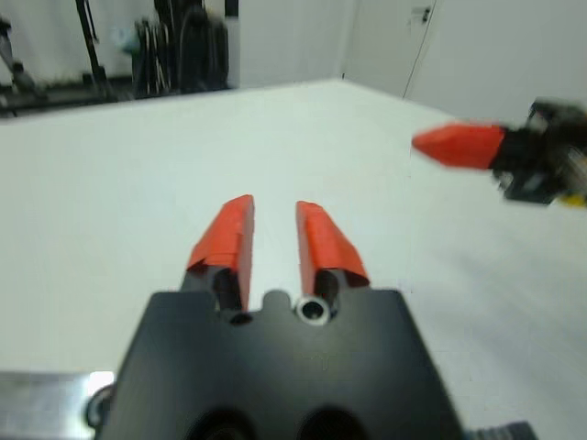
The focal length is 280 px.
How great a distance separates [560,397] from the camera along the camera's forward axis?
188 mm

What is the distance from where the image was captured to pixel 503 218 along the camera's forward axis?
37.0cm

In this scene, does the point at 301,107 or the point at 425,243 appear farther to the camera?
the point at 301,107

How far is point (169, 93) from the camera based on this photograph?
2.275 metres

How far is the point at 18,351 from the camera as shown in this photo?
175mm

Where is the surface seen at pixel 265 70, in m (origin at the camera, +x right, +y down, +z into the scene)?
(-0.100, -1.539, 2.643)

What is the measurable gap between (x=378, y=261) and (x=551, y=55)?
2007 mm

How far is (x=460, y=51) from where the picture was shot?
180.8cm

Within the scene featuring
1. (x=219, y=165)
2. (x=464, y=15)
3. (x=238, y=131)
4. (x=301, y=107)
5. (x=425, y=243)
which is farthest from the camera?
(x=464, y=15)

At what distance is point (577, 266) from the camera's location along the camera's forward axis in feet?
1.011

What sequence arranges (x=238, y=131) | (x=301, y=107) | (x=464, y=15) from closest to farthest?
(x=238, y=131) < (x=301, y=107) < (x=464, y=15)

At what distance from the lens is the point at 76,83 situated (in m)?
2.369

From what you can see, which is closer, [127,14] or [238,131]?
[238,131]

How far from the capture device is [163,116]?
521mm

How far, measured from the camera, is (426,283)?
0.860 ft

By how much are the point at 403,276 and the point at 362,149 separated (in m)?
0.305

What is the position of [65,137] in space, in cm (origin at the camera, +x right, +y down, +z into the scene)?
(-31.9, -14.2, 41.5)

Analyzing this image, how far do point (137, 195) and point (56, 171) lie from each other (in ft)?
0.389

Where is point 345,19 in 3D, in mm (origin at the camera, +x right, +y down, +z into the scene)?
(657, -1999, 2598)

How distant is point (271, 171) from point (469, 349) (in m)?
0.301

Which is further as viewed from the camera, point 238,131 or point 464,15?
point 464,15

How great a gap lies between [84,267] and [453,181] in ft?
1.654
